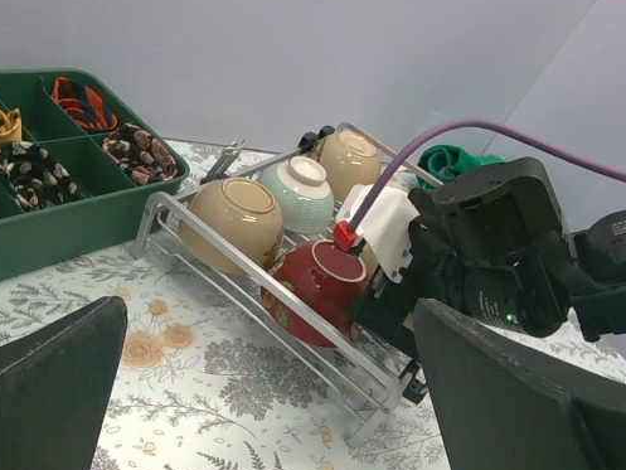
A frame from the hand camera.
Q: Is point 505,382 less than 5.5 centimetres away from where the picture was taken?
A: No
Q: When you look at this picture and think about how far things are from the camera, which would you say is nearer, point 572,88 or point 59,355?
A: Point 59,355
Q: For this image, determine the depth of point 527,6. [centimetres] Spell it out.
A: Eighty-five centimetres
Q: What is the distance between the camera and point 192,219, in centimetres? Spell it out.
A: Forty-seven centimetres
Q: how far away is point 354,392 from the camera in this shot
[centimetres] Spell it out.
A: Fifty-one centimetres
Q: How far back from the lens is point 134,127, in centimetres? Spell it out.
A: Fifty-five centimetres
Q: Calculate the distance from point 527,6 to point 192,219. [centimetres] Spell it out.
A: Seventy-one centimetres
